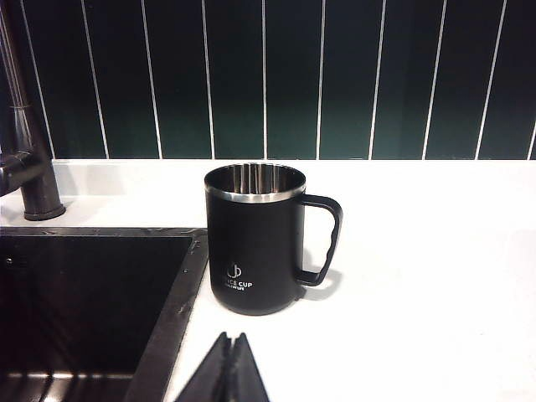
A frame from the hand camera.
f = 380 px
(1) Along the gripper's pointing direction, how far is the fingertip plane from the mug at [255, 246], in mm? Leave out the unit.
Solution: 166
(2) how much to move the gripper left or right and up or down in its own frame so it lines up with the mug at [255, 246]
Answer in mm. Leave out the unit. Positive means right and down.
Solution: [-7, 100]
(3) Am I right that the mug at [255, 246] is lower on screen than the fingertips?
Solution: no
